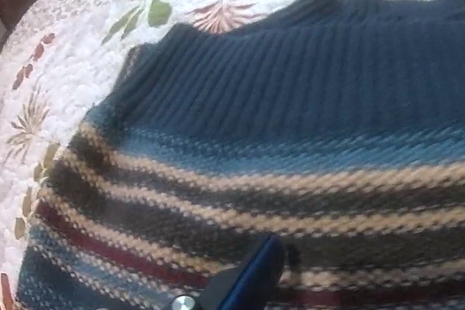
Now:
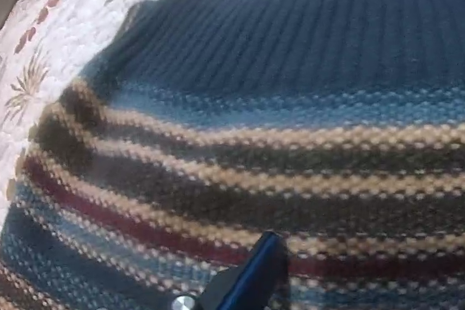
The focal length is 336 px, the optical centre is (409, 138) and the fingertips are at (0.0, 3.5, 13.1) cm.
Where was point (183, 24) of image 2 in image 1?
[185, 70]
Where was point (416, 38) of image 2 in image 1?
[407, 82]
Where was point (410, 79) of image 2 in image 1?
[404, 122]
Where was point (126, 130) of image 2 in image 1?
[139, 176]
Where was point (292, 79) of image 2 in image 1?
[295, 126]
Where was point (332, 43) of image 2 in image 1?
[330, 90]
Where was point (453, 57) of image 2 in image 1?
[443, 99]
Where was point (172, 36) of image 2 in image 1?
[175, 82]
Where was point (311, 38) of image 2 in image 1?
[310, 84]
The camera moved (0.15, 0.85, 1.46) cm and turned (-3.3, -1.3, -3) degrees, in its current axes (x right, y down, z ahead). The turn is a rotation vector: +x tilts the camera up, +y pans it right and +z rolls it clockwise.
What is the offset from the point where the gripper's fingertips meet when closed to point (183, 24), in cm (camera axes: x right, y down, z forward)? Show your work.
In image 1: (185, 70)
Lens distortion: too large to triangulate
Depth ≈ 16.2 cm
Right of the camera ≈ -13.8 cm
Down from the camera ≈ -6.9 cm
Offset = (right, down, depth) − fingertips = (-13.8, -6.9, 16.2) − (0.0, 3.5, 13.1) = (-13.8, -10.4, 3.1) cm
Between the fingers? no
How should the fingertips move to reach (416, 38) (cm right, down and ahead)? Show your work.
In image 1: (407, 82)
Lens distortion: too large to triangulate
Depth ≈ 15.1 cm
Right of the camera = (x − centre x) × depth / focal length = (416 − 409) × 15.1 / 336 = 0.3 cm
Down from the camera = (y − centre y) × depth / focal length = (38 − 138) × 15.1 / 336 = -4.5 cm
Offset = (right, down, depth) − fingertips = (0.3, -4.5, 15.1) − (0.0, 3.5, 13.1) = (0.3, -8.0, 2.0) cm
Between the fingers? no
